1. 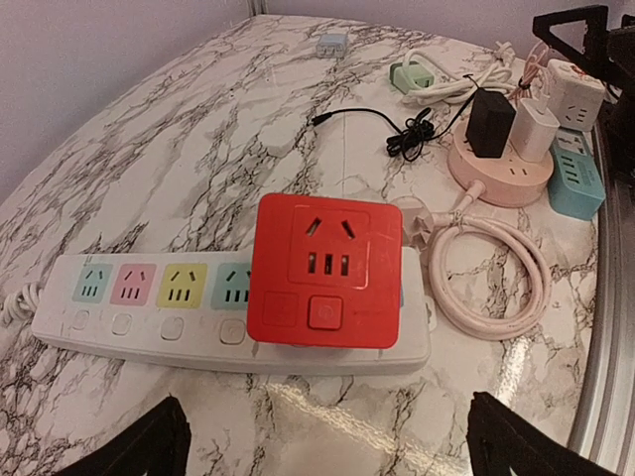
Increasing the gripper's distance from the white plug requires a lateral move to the left.
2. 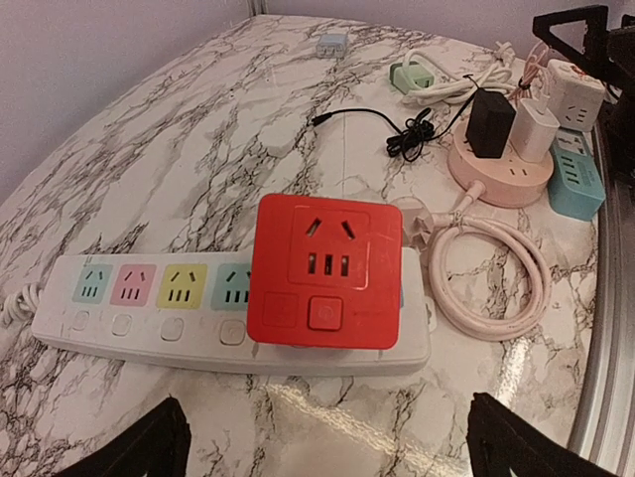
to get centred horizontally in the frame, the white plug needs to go left.
